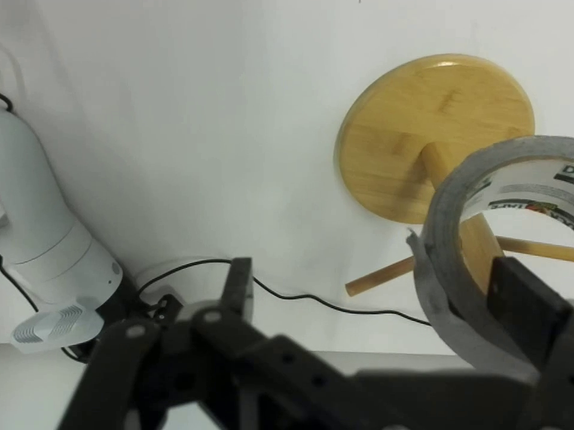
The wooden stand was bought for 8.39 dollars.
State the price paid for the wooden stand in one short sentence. The wooden stand cost 8.39 dollars.
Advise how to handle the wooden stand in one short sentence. Steady it by its round base and avoid knocking its side pegs so it doesn't tip over.
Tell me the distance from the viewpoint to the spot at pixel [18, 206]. ~37.1 centimetres
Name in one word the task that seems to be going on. Hanging
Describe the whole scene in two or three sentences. A dark gripper holds a grey roll of tape near a wooden stand with a round base and side pegs on a white surface. A white and light grey device sits at the left, and a black cable runs across the surface.
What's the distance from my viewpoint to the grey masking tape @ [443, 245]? ~18.3 centimetres
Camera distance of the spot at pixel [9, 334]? ~58.2 centimetres
